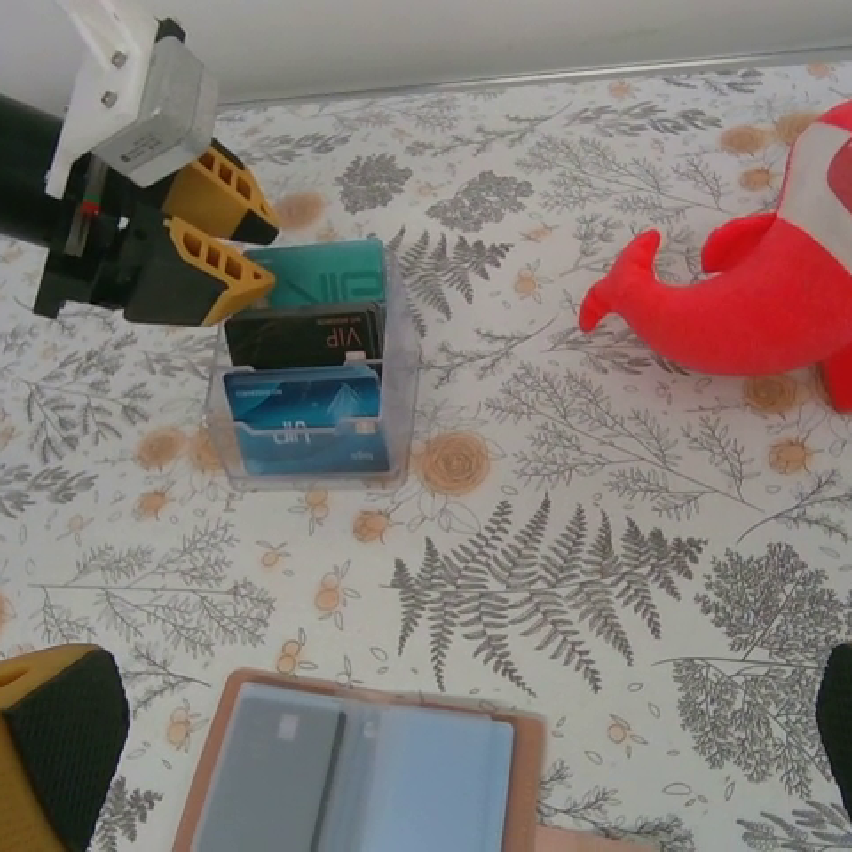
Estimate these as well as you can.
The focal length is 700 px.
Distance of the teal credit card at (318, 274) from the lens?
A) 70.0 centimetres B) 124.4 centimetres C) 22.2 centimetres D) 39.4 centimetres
D
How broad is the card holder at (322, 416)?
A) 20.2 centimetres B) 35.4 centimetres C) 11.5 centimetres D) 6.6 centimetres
C
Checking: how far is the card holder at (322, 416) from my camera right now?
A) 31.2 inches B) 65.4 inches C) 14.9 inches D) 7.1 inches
C
